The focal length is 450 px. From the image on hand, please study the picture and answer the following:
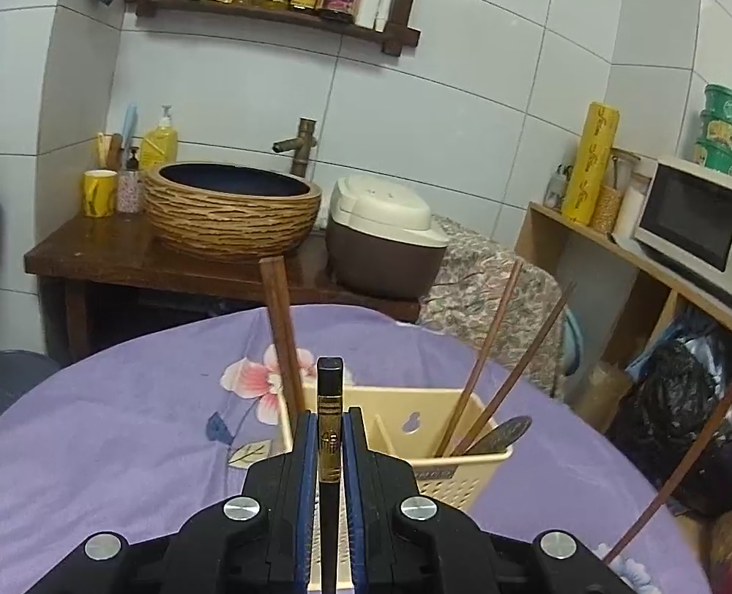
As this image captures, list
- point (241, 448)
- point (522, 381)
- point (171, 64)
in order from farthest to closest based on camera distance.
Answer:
point (171, 64) > point (522, 381) > point (241, 448)

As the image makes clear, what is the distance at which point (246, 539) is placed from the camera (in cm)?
7.0

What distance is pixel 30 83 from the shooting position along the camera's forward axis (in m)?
0.59

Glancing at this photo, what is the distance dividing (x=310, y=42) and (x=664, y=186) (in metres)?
0.98

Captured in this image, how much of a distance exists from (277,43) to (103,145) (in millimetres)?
523

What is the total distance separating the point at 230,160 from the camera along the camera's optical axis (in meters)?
1.12

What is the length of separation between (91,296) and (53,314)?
0.15 meters

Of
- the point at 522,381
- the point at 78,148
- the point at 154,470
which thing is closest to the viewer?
the point at 154,470

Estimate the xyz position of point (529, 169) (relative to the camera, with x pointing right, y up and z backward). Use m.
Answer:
(0.521, 0.402, -1.320)

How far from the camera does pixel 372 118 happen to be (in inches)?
45.76

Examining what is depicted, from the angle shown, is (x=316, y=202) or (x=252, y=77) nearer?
(x=316, y=202)

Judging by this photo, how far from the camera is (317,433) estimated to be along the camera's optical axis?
11.1cm

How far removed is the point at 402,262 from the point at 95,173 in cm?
75.2

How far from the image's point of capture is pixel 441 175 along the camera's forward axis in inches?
50.15

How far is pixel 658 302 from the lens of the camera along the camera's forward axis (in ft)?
3.48

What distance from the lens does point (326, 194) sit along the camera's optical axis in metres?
1.22

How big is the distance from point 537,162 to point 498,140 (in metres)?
0.16

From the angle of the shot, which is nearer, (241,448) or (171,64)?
(241,448)

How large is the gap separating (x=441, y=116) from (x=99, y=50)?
0.92m

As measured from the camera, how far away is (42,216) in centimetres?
72.7

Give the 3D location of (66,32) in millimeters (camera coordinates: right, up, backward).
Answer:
(-571, 529, -622)

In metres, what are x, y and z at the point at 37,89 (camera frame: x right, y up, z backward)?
(-0.597, 0.394, -0.602)

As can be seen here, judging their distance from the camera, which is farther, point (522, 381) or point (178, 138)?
point (178, 138)
